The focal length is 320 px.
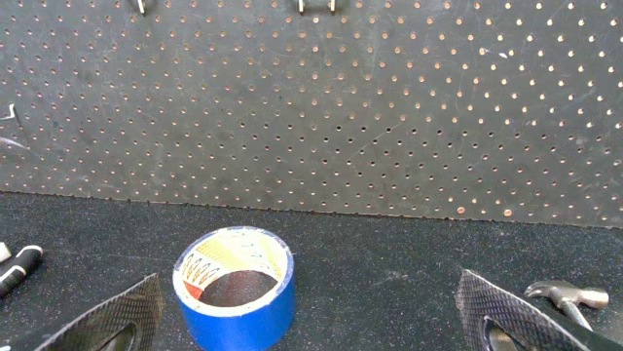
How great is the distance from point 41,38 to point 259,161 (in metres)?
0.246

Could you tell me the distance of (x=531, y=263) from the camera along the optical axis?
27.7 centimetres

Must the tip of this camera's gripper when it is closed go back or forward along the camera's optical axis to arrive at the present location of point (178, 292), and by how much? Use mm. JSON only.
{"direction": "forward", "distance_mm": 115}

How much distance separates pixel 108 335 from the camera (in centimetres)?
7.7

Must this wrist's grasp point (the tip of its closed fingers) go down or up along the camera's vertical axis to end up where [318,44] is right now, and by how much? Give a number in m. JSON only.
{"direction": "up", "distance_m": 0.144}

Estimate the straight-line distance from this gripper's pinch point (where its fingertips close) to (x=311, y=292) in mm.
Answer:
173

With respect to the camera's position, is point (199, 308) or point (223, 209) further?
point (223, 209)

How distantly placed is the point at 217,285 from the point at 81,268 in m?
0.133

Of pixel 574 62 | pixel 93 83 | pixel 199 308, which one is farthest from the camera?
pixel 93 83

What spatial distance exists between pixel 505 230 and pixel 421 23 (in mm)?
212

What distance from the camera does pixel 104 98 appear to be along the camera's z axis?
1.079 ft

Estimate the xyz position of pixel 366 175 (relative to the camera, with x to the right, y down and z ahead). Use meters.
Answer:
(0.055, -0.004, 0.321)

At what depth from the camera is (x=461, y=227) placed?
319mm

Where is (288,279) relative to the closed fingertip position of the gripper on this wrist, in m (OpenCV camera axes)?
(-0.016, 0.040, 0.120)

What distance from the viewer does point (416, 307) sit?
9.61 inches

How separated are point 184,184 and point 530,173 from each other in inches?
14.07

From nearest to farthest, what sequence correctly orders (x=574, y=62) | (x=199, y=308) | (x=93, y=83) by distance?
(x=199, y=308) < (x=574, y=62) < (x=93, y=83)

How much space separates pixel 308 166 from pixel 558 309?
0.771ft

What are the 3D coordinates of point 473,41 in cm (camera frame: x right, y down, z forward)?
(13.1, -11.1, 25.5)

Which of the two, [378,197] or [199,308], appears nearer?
[199,308]

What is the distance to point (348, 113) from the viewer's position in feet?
0.970

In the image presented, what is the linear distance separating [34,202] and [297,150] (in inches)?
13.02

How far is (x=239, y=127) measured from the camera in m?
0.317

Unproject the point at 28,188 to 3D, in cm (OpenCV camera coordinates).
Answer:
(-35.9, 1.2, 40.0)

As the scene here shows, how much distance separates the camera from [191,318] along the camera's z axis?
0.210 m

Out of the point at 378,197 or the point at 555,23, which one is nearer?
the point at 555,23

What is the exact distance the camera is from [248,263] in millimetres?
280
